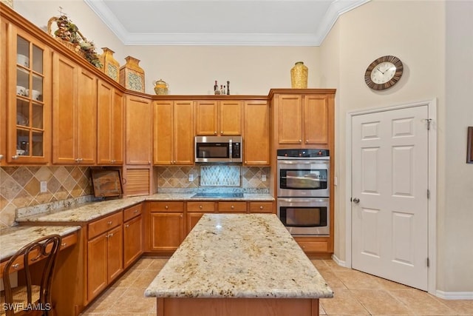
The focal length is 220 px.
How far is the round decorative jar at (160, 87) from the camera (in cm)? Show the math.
Endpoints: (161, 79), (161, 95)
Actual size ≈ 27.4 cm
Apparent size = 95 − 79 = 16 px
Depth = focal length × actual size ÷ apparent size = 220 × 27.4 ÷ 16 = 376.8 cm
